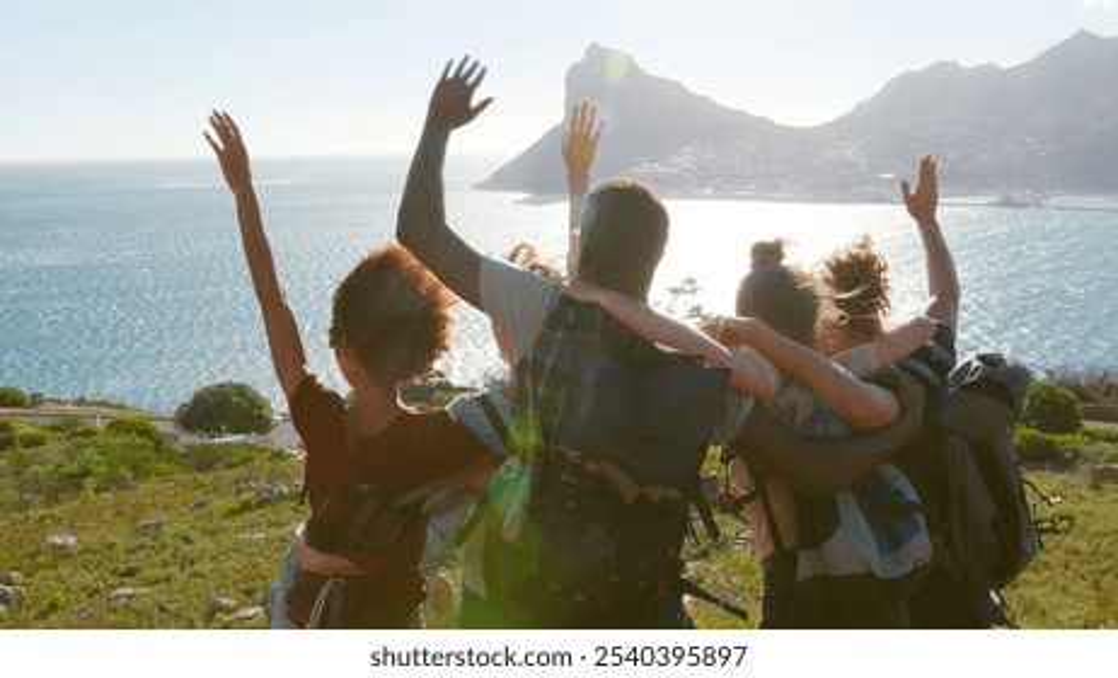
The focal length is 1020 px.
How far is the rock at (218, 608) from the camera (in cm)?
1089.1
